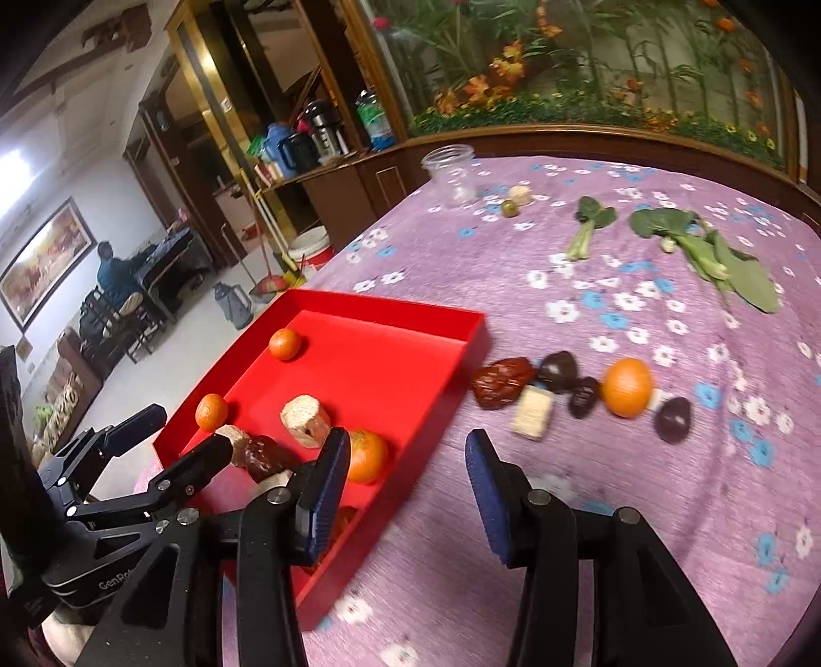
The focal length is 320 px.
<question>If you rotated the image a full 360 degrees, which side of the orange at (628, 380) would the wrinkled dark-brown oval date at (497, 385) be on, left or right?</question>
<answer>left</answer>
<question>If someone said the orange at (628, 380) is to the right of the wrinkled dark-brown oval date in this photo, would they be wrong?</question>
<answer>no</answer>
